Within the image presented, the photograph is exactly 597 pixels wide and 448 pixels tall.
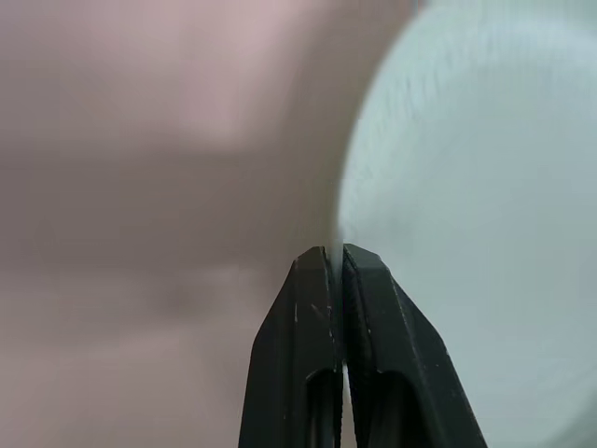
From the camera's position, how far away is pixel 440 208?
11.5 cm

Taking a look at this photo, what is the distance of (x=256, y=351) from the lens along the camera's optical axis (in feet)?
0.216

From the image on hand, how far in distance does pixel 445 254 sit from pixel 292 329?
6.8 cm

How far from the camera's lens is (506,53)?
123mm

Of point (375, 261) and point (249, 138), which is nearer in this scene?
point (375, 261)

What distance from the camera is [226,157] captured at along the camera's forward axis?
106mm

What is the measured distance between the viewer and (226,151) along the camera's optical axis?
0.106m

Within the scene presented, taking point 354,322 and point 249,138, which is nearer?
point 354,322

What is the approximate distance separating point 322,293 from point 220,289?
0.128 feet

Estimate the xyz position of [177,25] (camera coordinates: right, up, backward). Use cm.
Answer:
(-3.3, 5.5, -9.8)

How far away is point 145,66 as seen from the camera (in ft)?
0.316

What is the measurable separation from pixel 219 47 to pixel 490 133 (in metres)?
0.090

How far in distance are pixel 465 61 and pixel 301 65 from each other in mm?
53

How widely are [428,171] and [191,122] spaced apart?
7.2cm

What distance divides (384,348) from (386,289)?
1.4 centimetres

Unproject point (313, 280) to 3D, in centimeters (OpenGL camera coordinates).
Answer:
(0.3, -1.1, -7.5)

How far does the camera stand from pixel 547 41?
12.7 cm

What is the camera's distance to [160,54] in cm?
9.7

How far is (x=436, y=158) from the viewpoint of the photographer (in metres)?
0.115

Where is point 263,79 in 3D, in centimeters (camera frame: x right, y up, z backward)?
(-1.0, 4.3, -10.5)

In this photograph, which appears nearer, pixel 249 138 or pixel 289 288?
pixel 289 288
